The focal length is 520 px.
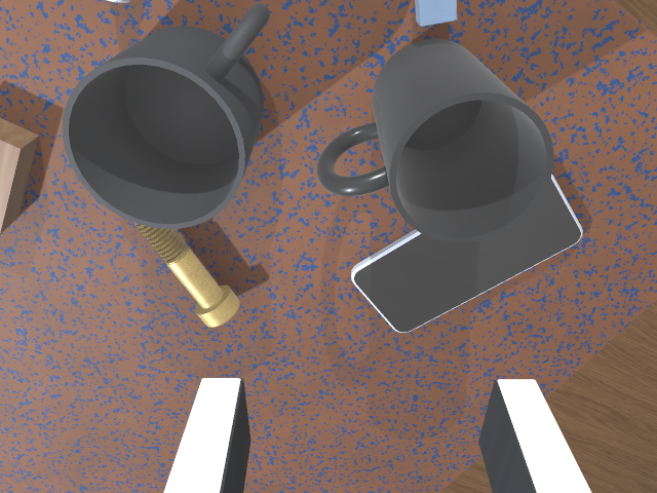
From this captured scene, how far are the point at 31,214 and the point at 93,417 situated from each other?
0.701 ft

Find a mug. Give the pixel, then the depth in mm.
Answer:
[452,153], 323 mm

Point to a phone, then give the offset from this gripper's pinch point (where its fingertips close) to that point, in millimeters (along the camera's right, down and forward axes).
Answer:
(461, 272), offset (89, -22, 253)

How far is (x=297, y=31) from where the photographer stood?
0.994ft

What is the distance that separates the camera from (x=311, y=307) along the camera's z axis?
1.350 feet

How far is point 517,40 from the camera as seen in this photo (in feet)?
1.00

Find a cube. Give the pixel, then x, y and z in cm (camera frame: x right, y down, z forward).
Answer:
[435, 11], at (5.8, -12.6, 27.9)

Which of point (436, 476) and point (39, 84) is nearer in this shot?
point (39, 84)

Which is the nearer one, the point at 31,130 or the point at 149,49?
the point at 149,49

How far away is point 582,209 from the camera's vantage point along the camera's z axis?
1.194 ft

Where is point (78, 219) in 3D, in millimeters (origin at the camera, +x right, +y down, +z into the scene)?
(-178, -19, 370)

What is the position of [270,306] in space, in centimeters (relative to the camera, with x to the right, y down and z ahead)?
(-4.6, 4.8, 41.1)

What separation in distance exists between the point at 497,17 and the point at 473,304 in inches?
8.25

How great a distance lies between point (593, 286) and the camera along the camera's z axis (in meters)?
0.40

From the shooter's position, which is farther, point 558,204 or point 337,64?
point 558,204

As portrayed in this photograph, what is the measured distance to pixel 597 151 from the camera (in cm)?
34.1

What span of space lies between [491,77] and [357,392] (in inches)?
12.22

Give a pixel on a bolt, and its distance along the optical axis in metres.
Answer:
(193, 276), 0.367 metres

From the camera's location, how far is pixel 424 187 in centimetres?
28.7

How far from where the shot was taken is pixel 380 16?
0.30 metres

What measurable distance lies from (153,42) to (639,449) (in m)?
2.22
